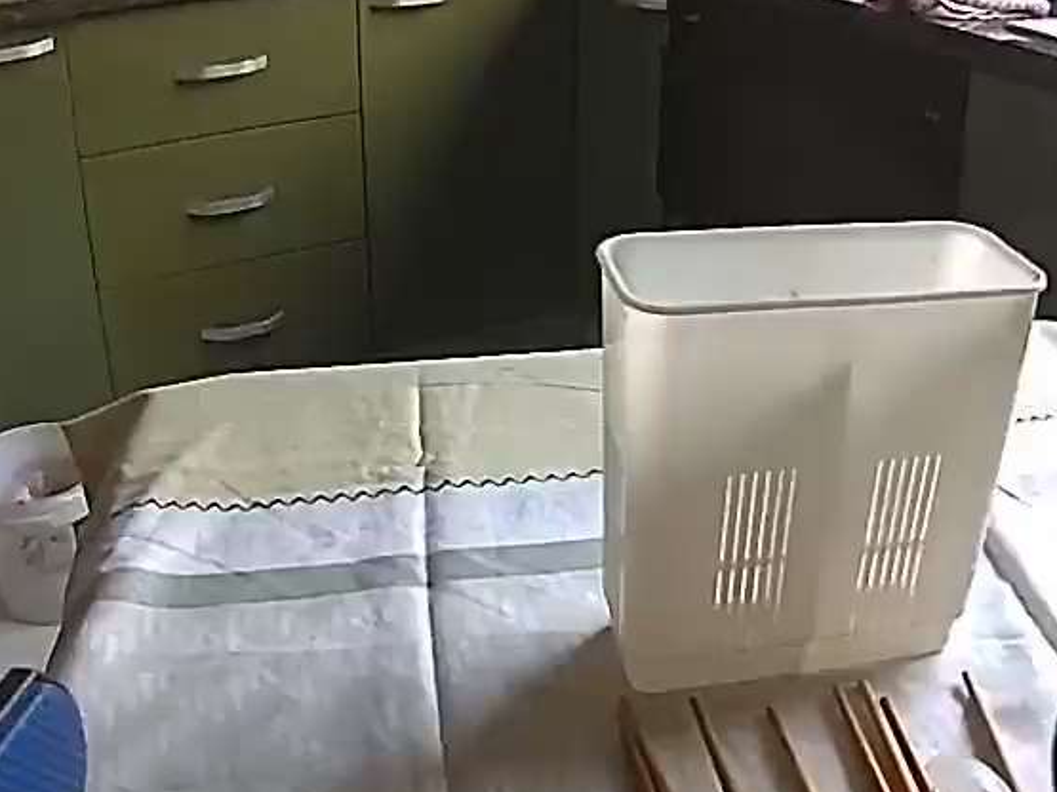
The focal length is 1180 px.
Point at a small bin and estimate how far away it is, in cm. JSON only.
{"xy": [802, 387], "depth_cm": 36.3}
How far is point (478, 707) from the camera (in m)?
0.413
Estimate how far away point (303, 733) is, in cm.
39.8
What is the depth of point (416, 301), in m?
2.071
